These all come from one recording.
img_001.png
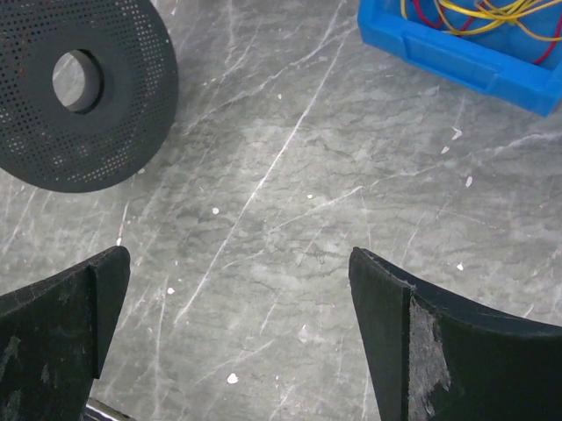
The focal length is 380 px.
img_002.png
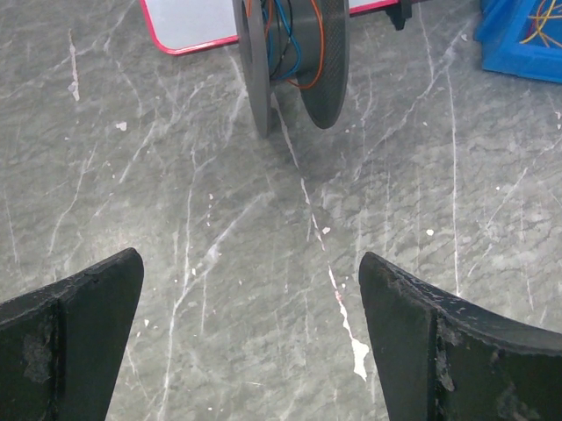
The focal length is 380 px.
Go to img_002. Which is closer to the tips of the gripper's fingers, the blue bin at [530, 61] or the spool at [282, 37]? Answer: the spool
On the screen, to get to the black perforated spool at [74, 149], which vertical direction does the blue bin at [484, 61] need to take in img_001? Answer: down
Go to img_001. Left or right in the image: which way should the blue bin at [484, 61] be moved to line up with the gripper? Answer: left
